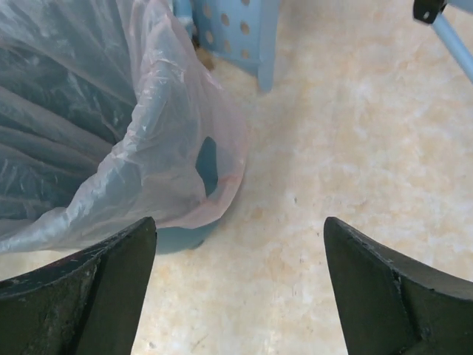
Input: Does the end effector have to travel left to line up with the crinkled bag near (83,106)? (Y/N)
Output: Y.
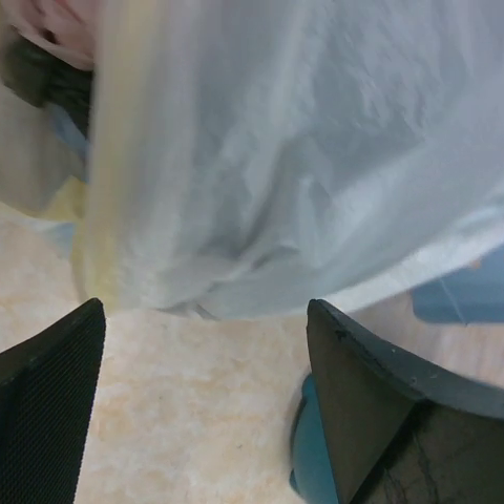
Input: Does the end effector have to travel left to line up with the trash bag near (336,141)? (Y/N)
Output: N.
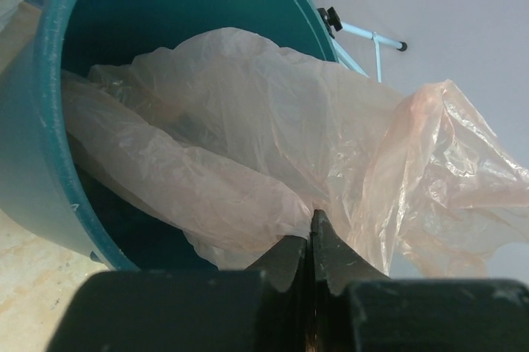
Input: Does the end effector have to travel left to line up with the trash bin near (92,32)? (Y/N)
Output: Y.
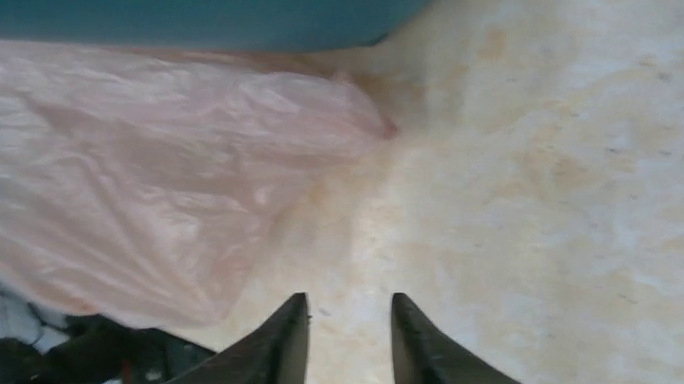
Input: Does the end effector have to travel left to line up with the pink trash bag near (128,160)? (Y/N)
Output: Y.
